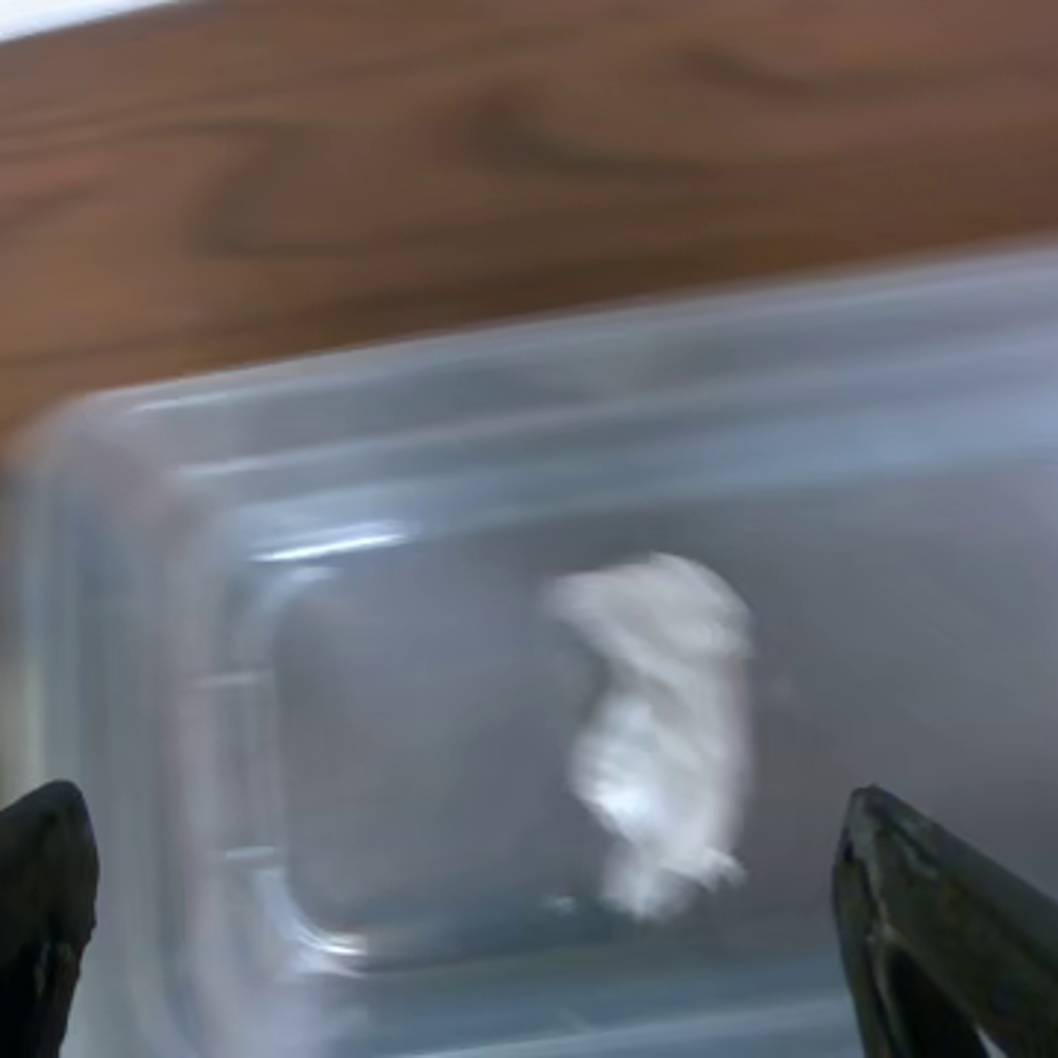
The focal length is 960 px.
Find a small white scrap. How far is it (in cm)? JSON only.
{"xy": [659, 750], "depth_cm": 25.2}
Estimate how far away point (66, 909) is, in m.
0.088
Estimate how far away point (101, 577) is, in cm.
18.2
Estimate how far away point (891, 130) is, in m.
0.300
